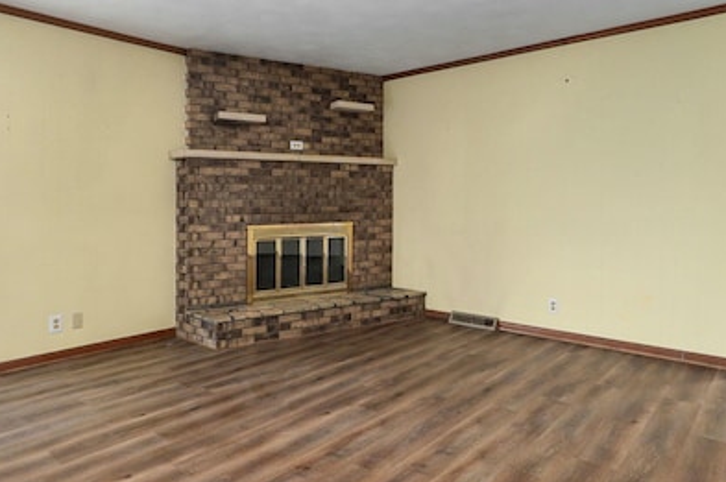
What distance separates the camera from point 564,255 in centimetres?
455

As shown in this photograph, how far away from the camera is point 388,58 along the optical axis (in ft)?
16.6

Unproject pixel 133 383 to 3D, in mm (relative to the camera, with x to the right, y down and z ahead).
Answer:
(-1468, 907, 3608)

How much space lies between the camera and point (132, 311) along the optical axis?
4551mm

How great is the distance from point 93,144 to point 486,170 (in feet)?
10.9

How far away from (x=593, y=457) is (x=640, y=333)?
6.43 ft

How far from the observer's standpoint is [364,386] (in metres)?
3.50

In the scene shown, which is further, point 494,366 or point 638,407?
point 494,366

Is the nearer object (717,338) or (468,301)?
(717,338)

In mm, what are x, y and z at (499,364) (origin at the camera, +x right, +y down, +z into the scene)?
(989, 883, 3948)

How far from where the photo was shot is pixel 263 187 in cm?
507

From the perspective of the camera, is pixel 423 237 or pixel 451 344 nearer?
pixel 451 344

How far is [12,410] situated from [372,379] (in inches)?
82.0

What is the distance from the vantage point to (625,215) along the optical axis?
13.7ft

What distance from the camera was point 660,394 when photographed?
332 cm

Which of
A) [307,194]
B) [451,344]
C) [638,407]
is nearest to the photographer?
[638,407]

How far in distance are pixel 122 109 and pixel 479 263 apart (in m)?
3.36

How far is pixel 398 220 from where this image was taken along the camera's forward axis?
5.85m

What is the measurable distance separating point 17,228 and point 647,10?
4.66 meters

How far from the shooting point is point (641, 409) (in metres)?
3.10

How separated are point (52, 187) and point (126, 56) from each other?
3.96 ft

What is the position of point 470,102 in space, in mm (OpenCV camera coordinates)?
(1027, -1327, 5121)

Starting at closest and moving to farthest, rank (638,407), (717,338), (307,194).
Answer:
(638,407), (717,338), (307,194)
